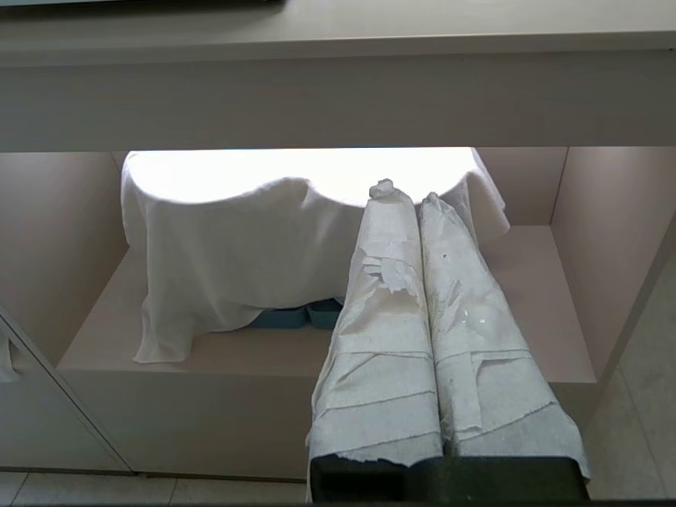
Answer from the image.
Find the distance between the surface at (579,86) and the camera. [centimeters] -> About 40.5 cm.
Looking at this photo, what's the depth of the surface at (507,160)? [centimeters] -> About 86.6 cm.
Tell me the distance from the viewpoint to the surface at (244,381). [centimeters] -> About 79.0 cm.
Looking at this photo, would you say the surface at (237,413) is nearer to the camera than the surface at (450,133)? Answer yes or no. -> No.
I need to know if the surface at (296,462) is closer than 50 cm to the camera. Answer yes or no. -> No.
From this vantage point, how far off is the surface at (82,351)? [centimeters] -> About 83.5 cm.
